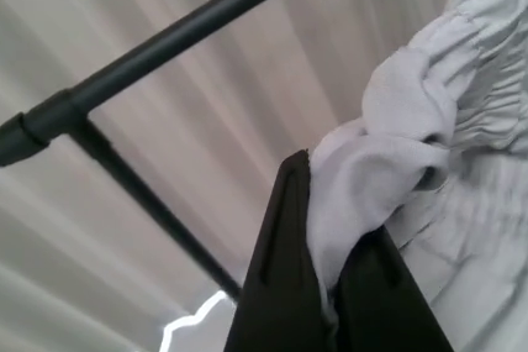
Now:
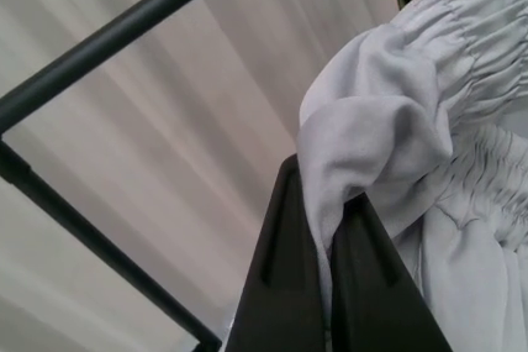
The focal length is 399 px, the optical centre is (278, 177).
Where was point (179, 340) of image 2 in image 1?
[201, 288]
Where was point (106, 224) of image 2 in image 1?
[141, 174]
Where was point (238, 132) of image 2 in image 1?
[278, 95]
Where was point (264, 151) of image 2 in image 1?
[301, 115]
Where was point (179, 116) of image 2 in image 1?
[221, 74]
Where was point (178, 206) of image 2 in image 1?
[211, 163]
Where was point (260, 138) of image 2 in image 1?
[299, 103]
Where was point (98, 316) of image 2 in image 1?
[127, 260]
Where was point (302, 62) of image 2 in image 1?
[352, 27]
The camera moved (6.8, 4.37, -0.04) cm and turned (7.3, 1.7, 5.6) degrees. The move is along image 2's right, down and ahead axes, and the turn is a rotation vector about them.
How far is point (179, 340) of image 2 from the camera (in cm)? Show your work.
Same point in image 1: (201, 288)
Lens distortion: small
Without the rotation = (201, 288) rotated by (-7.3, -1.7, -5.6) degrees = (199, 354)
Disparity in x = 199 − 179 = 20 px
Pixels from centre = 199 − 278 = -79 px
Depth = (focal length × move right − pixels from centre × move ahead) ÷ disparity = (399 × 6.8 − (-79) × (-0.04)) ÷ 20 = (2713.2 − 3.16) ÷ 20 = 2710.04 ÷ 20 = 135.5 cm
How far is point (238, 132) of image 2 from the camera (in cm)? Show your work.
Same point in image 1: (278, 95)
Lens distortion: small
Without the rotation = (278, 95) rotated by (-7.3, -1.7, -5.6) degrees = (261, 148)
Disparity in x = 261 − 238 = 23 px
Pixels from centre = 261 − 278 = -17 px
Depth = (focal length × move right − pixels from centre × move ahead) ÷ disparity = (399 × 6.8 − (-17) × (-0.04)) ÷ 23 = (2713.2 − 0.68) ÷ 23 = 2712.52 ÷ 23 = 117.9 cm
